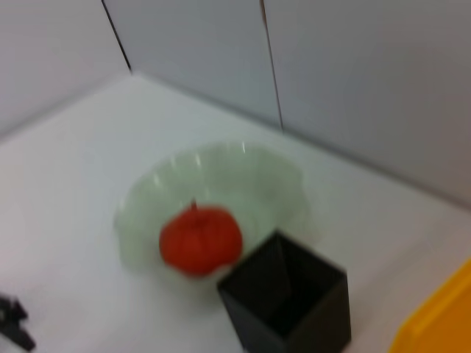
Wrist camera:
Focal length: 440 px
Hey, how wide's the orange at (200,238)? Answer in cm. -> 8.2 cm.
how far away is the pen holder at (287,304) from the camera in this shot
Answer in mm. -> 434 mm.
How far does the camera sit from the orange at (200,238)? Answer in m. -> 0.463 m.
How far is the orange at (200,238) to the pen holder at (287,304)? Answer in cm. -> 11.0 cm.
